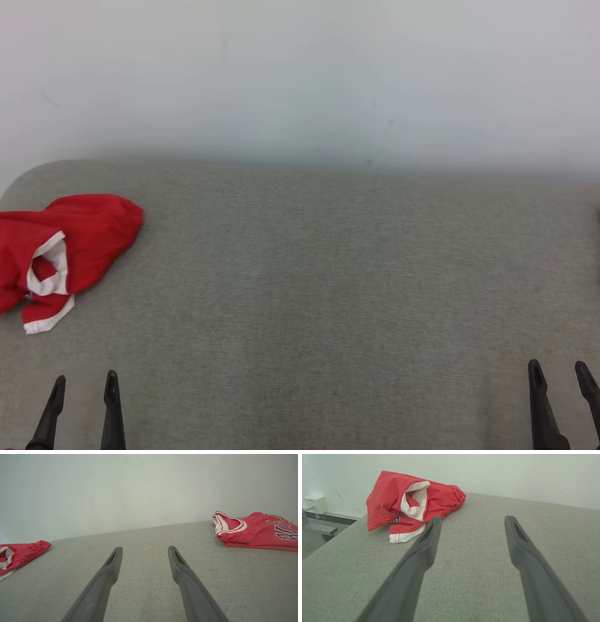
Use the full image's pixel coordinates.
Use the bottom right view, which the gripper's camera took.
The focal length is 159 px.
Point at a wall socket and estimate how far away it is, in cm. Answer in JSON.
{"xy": [315, 503], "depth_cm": 79.3}
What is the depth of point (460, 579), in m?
0.230
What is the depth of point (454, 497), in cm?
35.5
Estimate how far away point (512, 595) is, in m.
0.213
